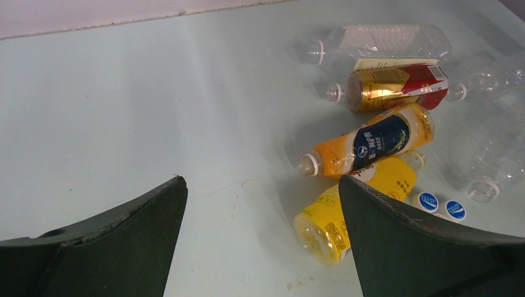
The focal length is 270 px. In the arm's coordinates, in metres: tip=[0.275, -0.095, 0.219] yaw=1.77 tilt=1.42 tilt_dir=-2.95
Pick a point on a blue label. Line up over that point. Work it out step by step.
Blue label: at (454, 207)
Going straight down, the gripper lands at: (253, 249)
Gap right in the picture ≈ 0.275 m
Gap up in the picture ≈ 0.053 m
Picture right, in the arm's axes = (cos(yaw), sin(yaw)) = (cos(1.77), sin(1.77)) = (-0.198, 0.980)
Picture up, in the arm's axes = (-sin(yaw), cos(yaw)) = (-0.980, -0.198)
Move = gap right × picture right + gap up × picture up = 0.275 × (-0.198, 0.980) + 0.053 × (-0.980, -0.198) = (-0.106, 0.259) m
New position = tip + move = (0.275, -0.095) + (-0.106, 0.259) = (0.169, 0.164) m
Distance to move = √((-0.106)² + 0.259²) = 0.280 m
Lined up already (within 0.02 m)? 0.280 ≥ 0.02, so no
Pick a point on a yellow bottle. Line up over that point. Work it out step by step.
Yellow bottle: at (398, 131)
Going straight down, the gripper lands at: (253, 249)
Gap right in the picture ≈ 0.199 m
Gap up in the picture ≈ 0.148 m
Picture right, in the arm's axes = (cos(yaw), sin(yaw)) = (cos(1.77), sin(1.77)) = (-0.198, 0.980)
Picture up, in the arm's axes = (-sin(yaw), cos(yaw)) = (-0.980, -0.198)
Move = gap right × picture right + gap up × picture up = 0.199 × (-0.198, 0.980) + 0.148 × (-0.980, -0.198) = (-0.184, 0.166) m
New position = tip + move = (0.275, -0.095) + (-0.184, 0.166) = (0.091, 0.071) m
Distance to move = √((-0.184)² + 0.166²) = 0.248 m
Lined up already (within 0.02 m)? 0.248 ≥ 0.02, so no
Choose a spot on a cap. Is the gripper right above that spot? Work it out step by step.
Cap: at (425, 202)
Going straight down, the gripper lands at: (253, 249)
Gap right in the picture ≈ 0.234 m
Gap up in the picture ≈ 0.060 m
Picture right, in the arm's axes = (cos(yaw), sin(yaw)) = (cos(1.77), sin(1.77)) = (-0.198, 0.980)
Picture up, in the arm's axes = (-sin(yaw), cos(yaw)) = (-0.980, -0.198)
Move = gap right × picture right + gap up × picture up = 0.234 × (-0.198, 0.980) + 0.060 × (-0.980, -0.198) = (-0.105, 0.217) m
New position = tip + move = (0.275, -0.095) + (-0.105, 0.217) = (0.170, 0.122) m
Distance to move = √((-0.105)² + 0.217²) = 0.241 m
Lined up (within 0.02 m)? 0.241 ≥ 0.02, so no
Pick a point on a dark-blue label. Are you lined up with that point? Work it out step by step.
Dark-blue label: at (381, 138)
Going straight down, the gripper lands at: (253, 249)
Gap right in the picture ≈ 0.171 m
Gap up in the picture ≈ 0.134 m
Picture right, in the arm's axes = (cos(yaw), sin(yaw)) = (cos(1.77), sin(1.77)) = (-0.198, 0.980)
Picture up, in the arm's axes = (-sin(yaw), cos(yaw)) = (-0.980, -0.198)
Move = gap right × picture right + gap up × picture up = 0.171 × (-0.198, 0.980) + 0.134 × (-0.980, -0.198) = (-0.165, 0.141) m
New position = tip + move = (0.275, -0.095) + (-0.165, 0.141) = (0.110, 0.046) m
Distance to move = √((-0.165)² + 0.141²) = 0.217 m
Lined up (within 0.02 m)? 0.217 ≥ 0.02, so no
